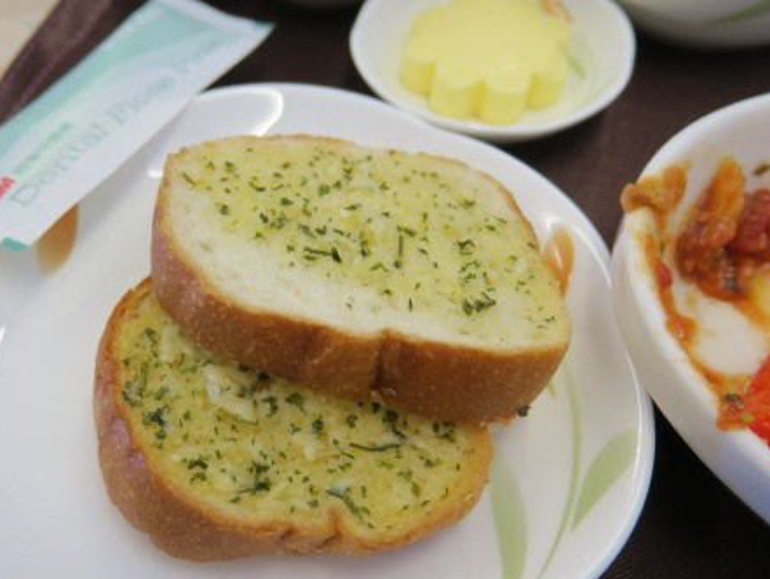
1. The 3m packet further away than pixel (640, 558)? (Y/N)
Y
2. Is pixel (82, 2) or pixel (70, 217) the nearer one?
pixel (70, 217)
3. Find the real distance, not the image one, between the 3m packet at (86, 121) and the butter pat at (486, 56).
approximately 10.5 centimeters
4. Compared with pixel (633, 272), is the butter pat farther from the camera? (Y/N)
Y
5. Please give distance of pixel (82, 2) from pixel (70, 217).
approximately 8.4 centimeters
